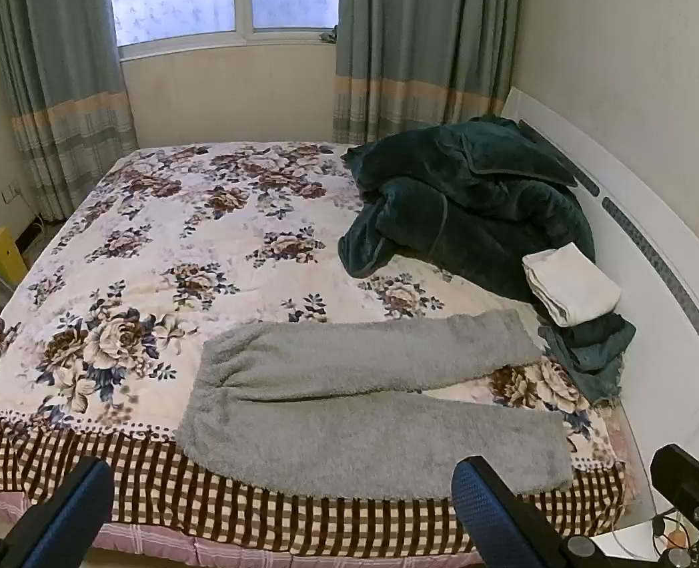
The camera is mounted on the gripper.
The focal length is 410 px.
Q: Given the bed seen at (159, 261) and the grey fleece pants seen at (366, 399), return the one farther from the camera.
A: the bed
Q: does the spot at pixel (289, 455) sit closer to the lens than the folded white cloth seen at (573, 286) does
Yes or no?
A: yes
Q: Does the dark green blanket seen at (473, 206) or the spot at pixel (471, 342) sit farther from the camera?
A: the dark green blanket seen at (473, 206)
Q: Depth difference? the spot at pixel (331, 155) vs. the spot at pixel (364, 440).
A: about 1049 mm
